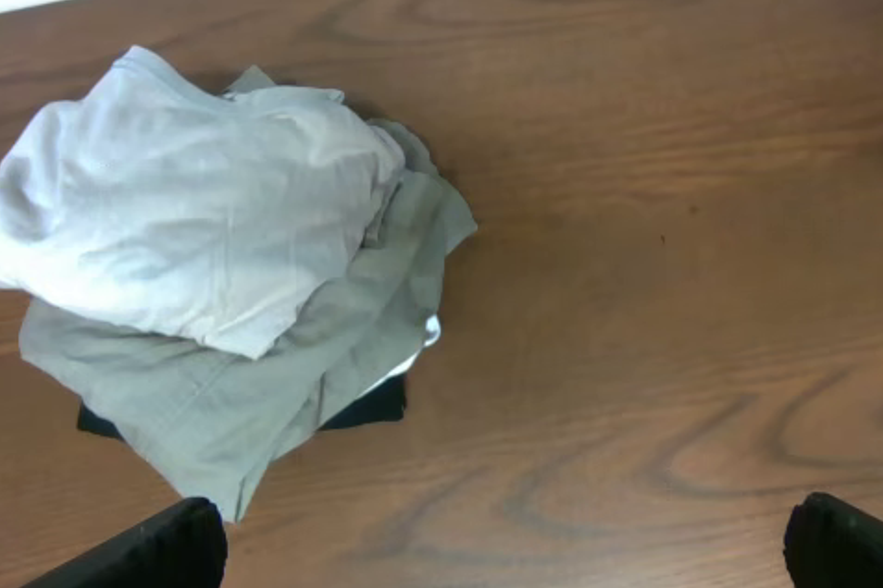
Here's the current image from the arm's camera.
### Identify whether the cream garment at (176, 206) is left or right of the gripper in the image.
Looks like left.

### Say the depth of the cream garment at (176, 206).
It's 33.7 cm away.

